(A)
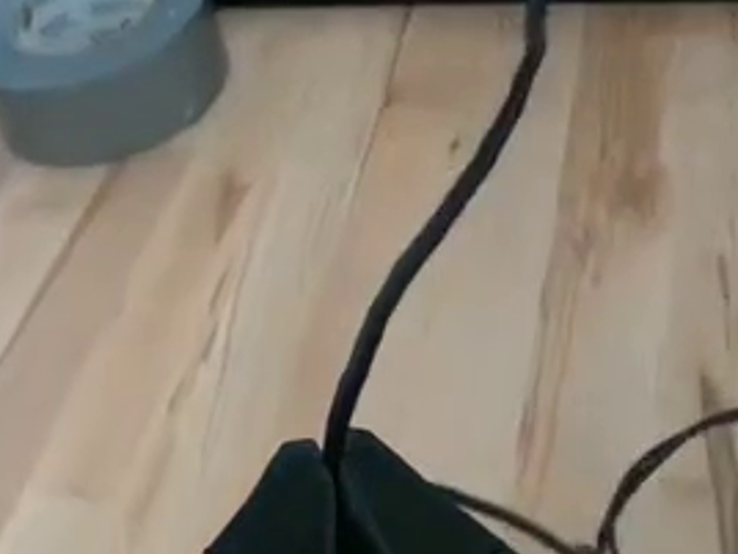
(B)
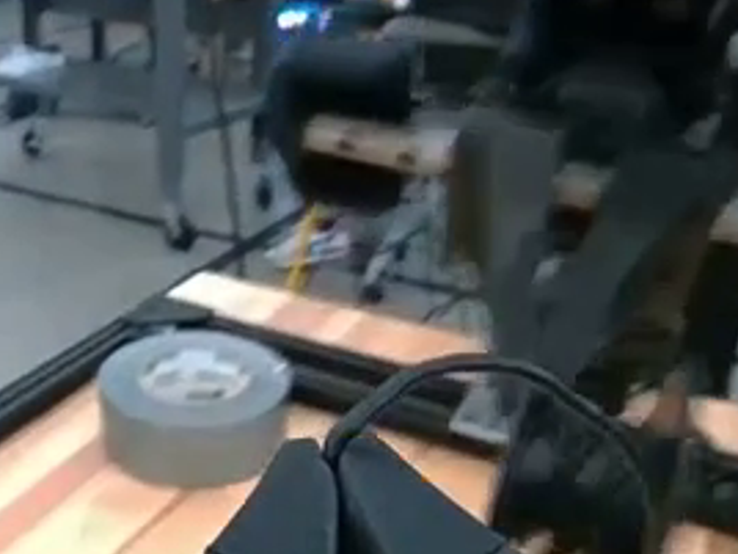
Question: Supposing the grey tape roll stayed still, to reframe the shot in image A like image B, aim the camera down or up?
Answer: up

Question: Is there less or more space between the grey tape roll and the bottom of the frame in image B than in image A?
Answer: less

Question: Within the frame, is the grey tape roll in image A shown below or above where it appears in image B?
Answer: above

